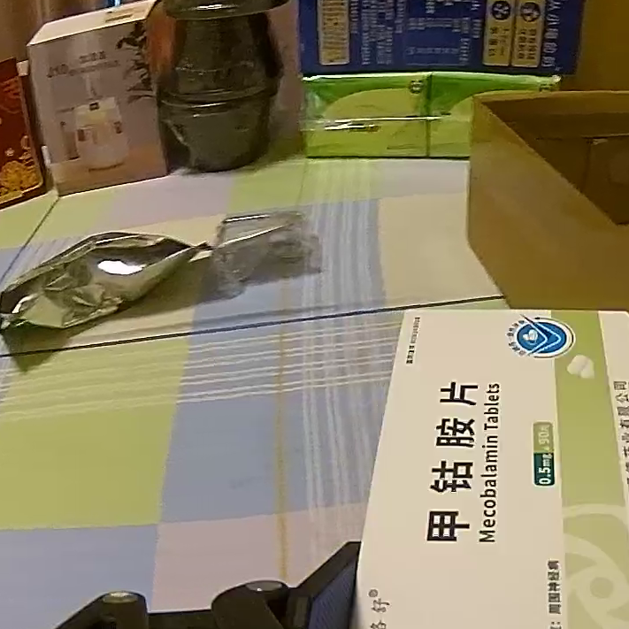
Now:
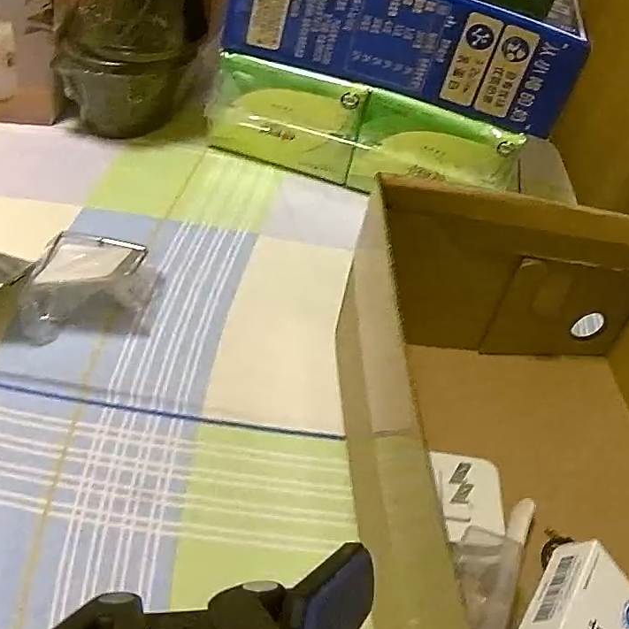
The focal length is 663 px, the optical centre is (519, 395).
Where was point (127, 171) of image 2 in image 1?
[250, 184]
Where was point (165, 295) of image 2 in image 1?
[323, 246]
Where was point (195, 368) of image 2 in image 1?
[369, 281]
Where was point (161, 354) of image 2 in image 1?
[337, 278]
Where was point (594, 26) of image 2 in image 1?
out of view
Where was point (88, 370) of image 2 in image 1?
[281, 301]
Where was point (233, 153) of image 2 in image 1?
[330, 157]
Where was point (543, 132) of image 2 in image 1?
[570, 69]
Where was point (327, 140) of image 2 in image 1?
[406, 122]
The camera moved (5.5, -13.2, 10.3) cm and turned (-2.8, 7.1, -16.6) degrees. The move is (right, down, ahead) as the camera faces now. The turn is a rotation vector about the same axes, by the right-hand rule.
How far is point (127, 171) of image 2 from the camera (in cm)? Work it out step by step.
Match in image 1: (250, 184)
Lens distortion: too large to triangulate
Depth ≈ 44.3 cm
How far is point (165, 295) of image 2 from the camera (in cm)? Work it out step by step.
Match in image 1: (323, 246)
Lens distortion: too large to triangulate
Depth ≈ 38.7 cm
